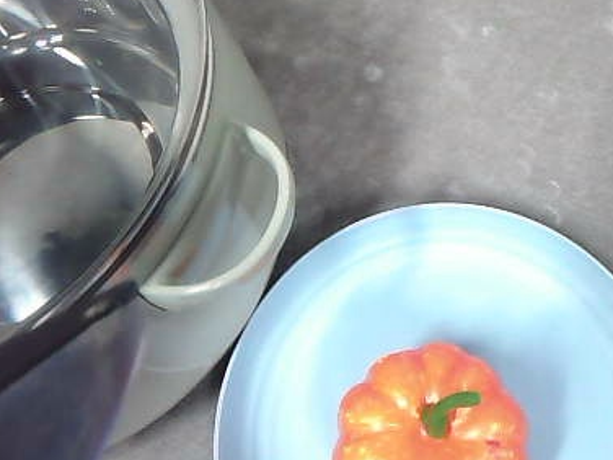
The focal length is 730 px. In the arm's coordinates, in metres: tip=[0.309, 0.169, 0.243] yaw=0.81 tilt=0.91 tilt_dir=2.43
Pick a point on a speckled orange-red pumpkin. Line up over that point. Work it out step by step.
Speckled orange-red pumpkin: at (431, 423)
Spot straight below the gripper: (425, 455)
Gap right in the picture ≈ 0.002 m
Gap up in the picture ≈ 0.010 m
Picture right, in the arm's axes = (cos(yaw), sin(yaw)) = (cos(0.81), sin(0.81)) = (0.689, 0.724)
Picture up, in the arm's axes = (-sin(yaw), cos(yaw)) = (-0.724, 0.689)
Move = gap right · picture right + gap up · picture up = 0.002 · (0.689, 0.724) + 0.010 · (-0.724, 0.689) = (-0.006, 0.008) m
Target = tip + move = (0.309, 0.169) + (-0.006, 0.008) = (0.303, 0.177) m
Length of the move = √((-0.006)² + 0.008²) = 0.010 m
Already lined up (within 0.02 m)? 0.010 < 0.02, so yes
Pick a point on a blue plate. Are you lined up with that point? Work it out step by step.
Blue plate: at (485, 279)
Spot straight below the gripper: (425, 455)
Gap right in the picture ≈ 0.029 m
Gap up in the picture ≈ 0.087 m
Picture right, in the arm's axes = (cos(yaw), sin(yaw)) = (cos(0.81), sin(0.81)) = (0.689, 0.724)
Picture up, in the arm's axes = (-sin(yaw), cos(yaw)) = (-0.724, 0.689)
Move = gap right · picture right + gap up · picture up = 0.029 · (0.689, 0.724) + 0.087 · (-0.724, 0.689) = (-0.043, 0.081) m
Target = tip + move = (0.309, 0.169) + (-0.043, 0.081) = (0.266, 0.250) m
Length of the move = √((-0.043)² + 0.081²) = 0.092 m
Lined up (within 0.02 m)? 0.092 ≥ 0.02, so no
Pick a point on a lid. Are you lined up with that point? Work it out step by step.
Lid: at (39, 54)
Spot straight below the gripper: (425, 455)
Gap right in the picture ≈ -0.198 m
Gap up in the picture ≈ 0.195 m
Picture right, in the arm's axes = (cos(yaw), sin(yaw)) = (cos(0.81), sin(0.81)) = (0.689, 0.724)
Picture up, in the arm's axes = (-sin(yaw), cos(yaw)) = (-0.724, 0.689)
Move = gap right · picture right + gap up · picture up = -0.198 · (0.689, 0.724) + 0.195 · (-0.724, 0.689) = (-0.278, -0.009) m
Target = tip + move = (0.309, 0.169) + (-0.278, -0.009) = (0.031, 0.160) m
Length of the move = √((-0.278)² + (-0.009)²) = 0.278 m
Lined up (within 0.02 m)? 0.278 ≥ 0.02, so no
